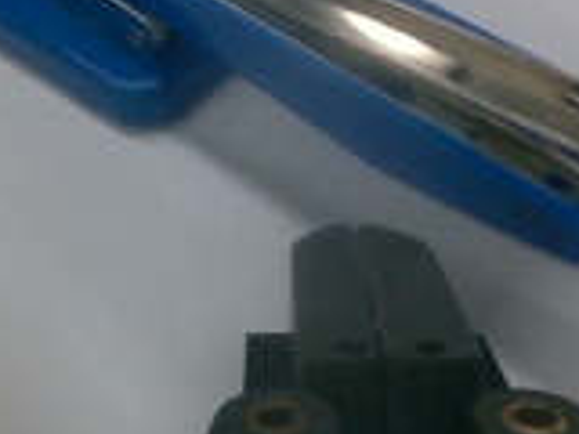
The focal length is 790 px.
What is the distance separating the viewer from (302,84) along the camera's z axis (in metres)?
0.133

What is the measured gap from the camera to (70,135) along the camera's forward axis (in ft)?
0.528

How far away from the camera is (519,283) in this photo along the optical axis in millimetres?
143

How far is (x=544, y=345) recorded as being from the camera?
5.37 inches

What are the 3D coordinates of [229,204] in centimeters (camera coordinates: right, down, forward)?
(-1.2, -0.2, 15.2)

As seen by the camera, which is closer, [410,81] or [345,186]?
[410,81]

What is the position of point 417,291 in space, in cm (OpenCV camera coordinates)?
(1.5, 0.8, 8.9)

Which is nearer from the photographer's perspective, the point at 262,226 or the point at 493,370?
the point at 493,370

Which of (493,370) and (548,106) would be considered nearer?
(493,370)

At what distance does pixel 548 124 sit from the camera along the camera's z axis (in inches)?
4.43

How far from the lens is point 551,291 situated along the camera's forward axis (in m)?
0.142

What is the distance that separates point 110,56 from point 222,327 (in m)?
0.061

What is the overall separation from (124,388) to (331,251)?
0.052 meters

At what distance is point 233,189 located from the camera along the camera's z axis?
15.4cm

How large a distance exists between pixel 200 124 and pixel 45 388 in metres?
0.062

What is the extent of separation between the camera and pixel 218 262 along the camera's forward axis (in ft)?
0.475

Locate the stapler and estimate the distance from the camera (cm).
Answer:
(244, 16), 13.5 cm
